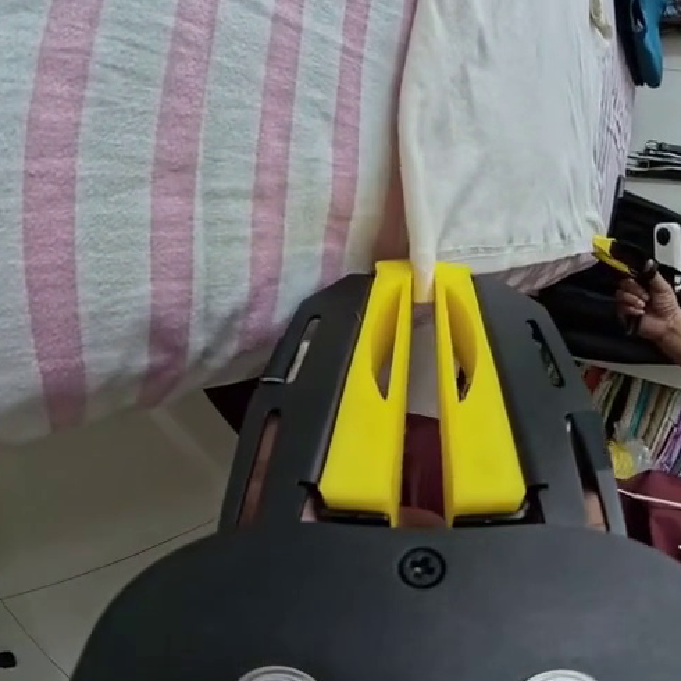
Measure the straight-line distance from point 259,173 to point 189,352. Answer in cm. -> It's about 6.6 centimetres.
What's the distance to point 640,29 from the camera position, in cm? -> The depth is 46.3 centimetres.
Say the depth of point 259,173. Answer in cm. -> It's roughly 12.2 centimetres from the lens.
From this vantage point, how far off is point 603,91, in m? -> It's 0.475 metres away.
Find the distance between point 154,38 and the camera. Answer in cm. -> I'd say 8.0 centimetres.
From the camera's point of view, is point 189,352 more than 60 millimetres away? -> Yep
